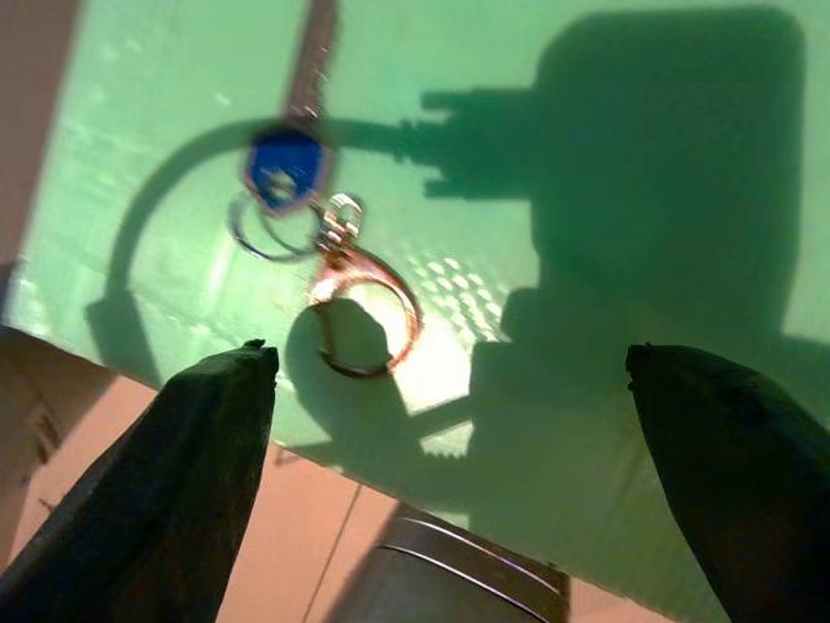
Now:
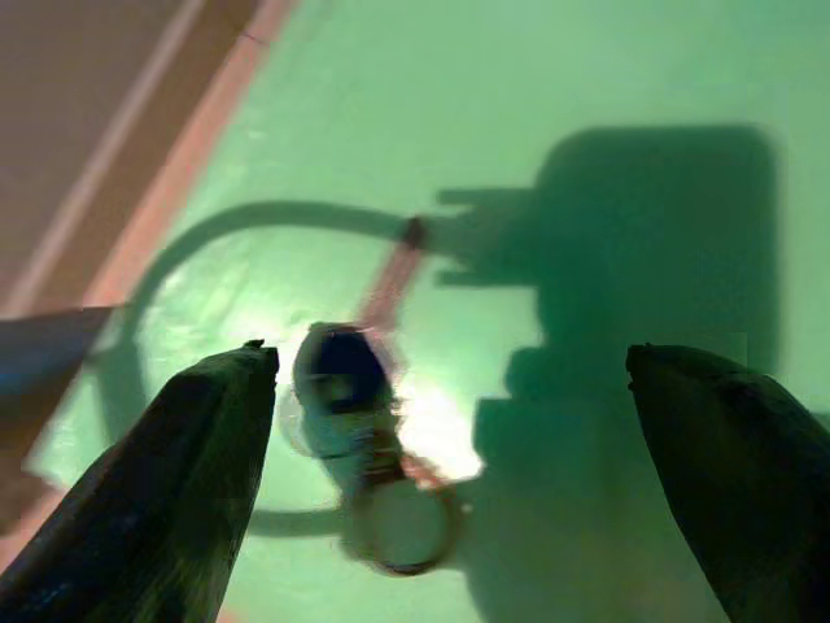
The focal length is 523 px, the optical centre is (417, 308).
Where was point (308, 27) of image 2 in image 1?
out of view
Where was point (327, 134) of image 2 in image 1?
out of view
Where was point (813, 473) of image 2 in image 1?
on the gripper
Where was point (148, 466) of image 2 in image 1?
on the gripper
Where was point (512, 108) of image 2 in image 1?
out of view
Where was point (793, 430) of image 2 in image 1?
on the gripper
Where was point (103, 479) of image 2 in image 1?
on the gripper
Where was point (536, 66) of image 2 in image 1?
out of view
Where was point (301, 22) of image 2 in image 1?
out of view
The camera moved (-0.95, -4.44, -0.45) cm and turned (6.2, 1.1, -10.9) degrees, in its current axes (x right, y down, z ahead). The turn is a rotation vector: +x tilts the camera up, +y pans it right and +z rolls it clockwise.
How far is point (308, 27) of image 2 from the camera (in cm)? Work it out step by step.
Same point in image 1: out of view, so can't triangulate
Estimated depth: about 12.3 cm
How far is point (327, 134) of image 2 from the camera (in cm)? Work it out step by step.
Same point in image 1: out of view, so can't triangulate
Estimated depth: about 12.3 cm
